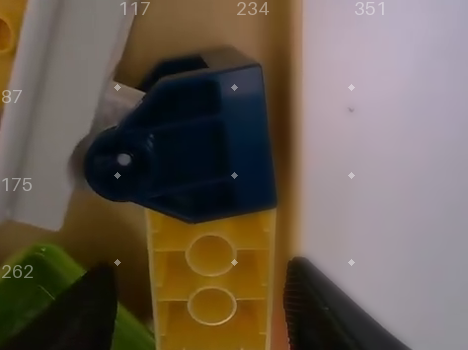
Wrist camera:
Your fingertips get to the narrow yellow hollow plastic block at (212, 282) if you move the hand 0.003m to the right, 0.006m down and 0.006m forward.
